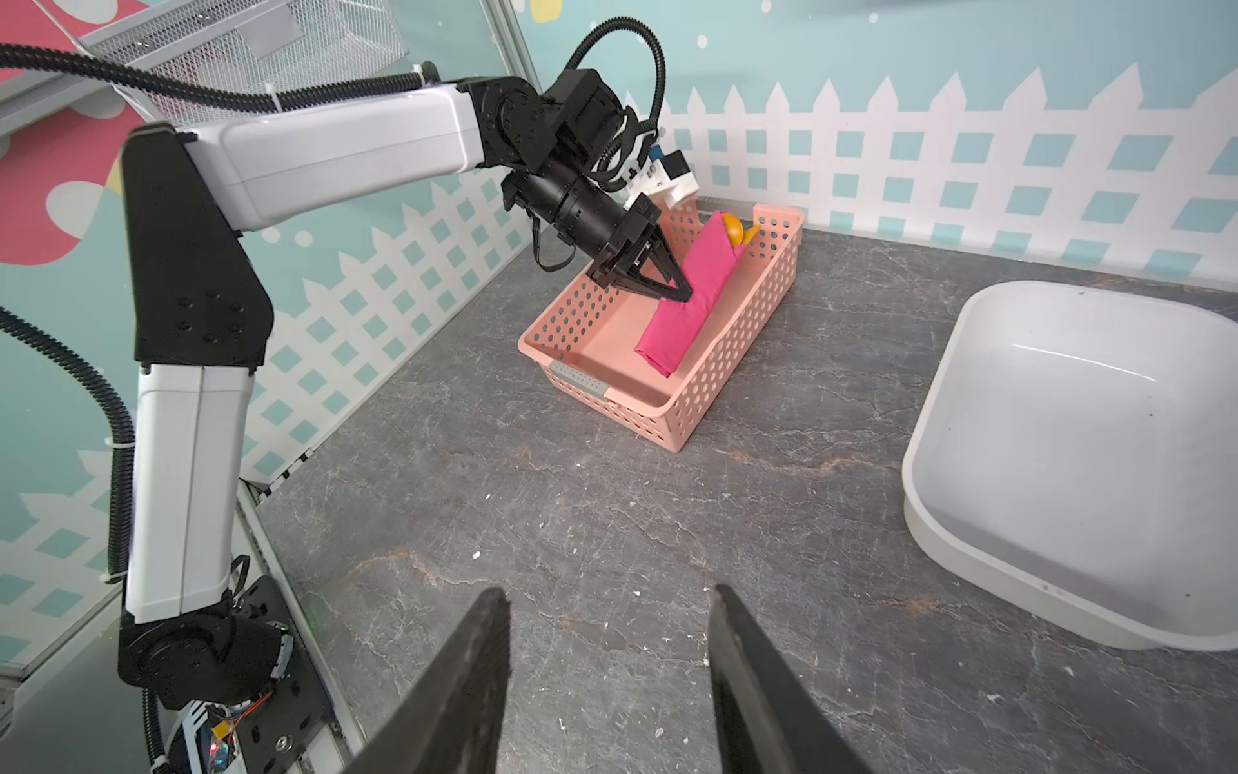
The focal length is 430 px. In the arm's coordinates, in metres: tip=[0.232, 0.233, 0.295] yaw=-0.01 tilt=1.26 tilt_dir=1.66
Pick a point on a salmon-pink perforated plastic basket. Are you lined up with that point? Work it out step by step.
Salmon-pink perforated plastic basket: pixel (710, 395)
Spot straight below the gripper: (727, 755)
Gap right in the picture ≈ 0.038 m (as if seen from straight overhead; perspective puts the point's pixel left of the landing spot)
Gap up in the picture ≈ 0.263 m
Picture right, in the arm's axes = (cos(yaw), sin(yaw)) = (cos(-0.01), sin(-0.01)) = (1.000, -0.010)
Picture up, in the arm's axes = (-sin(yaw), cos(yaw)) = (0.010, 1.000)
Move = gap right * picture right + gap up * picture up = 0.038 * (1.000, -0.010) + 0.263 * (0.010, 1.000) = (0.041, 0.263) m
Target = tip + move = (0.232, 0.233) + (0.041, 0.263) = (0.273, 0.496) m
Length of the move = sqrt(0.041^2 + 0.263^2) = 0.266 m
Lined up (within 0.02 m)? 0.266 >= 0.02, so no
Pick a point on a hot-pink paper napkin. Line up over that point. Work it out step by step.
Hot-pink paper napkin: pixel (684, 312)
Spot straight below the gripper: (727, 755)
Gap right in the picture ≈ 0.030 m (as if seen from straight overhead; perspective puts the point's pixel left of the landing spot)
Gap up in the picture ≈ 0.336 m
Picture right, in the arm's axes = (cos(yaw), sin(yaw)) = (cos(-0.01), sin(-0.01)) = (1.000, -0.010)
Picture up, in the arm's axes = (-sin(yaw), cos(yaw)) = (0.010, 1.000)
Move = gap right * picture right + gap up * picture up = 0.030 * (1.000, -0.010) + 0.336 * (0.010, 1.000) = (0.033, 0.336) m
Target = tip + move = (0.232, 0.233) + (0.033, 0.336) = (0.265, 0.569) m
Length of the move = sqrt(0.033^2 + 0.336^2) = 0.338 m
Lined up to begin with (within 0.02 m)? 0.338 >= 0.02, so no
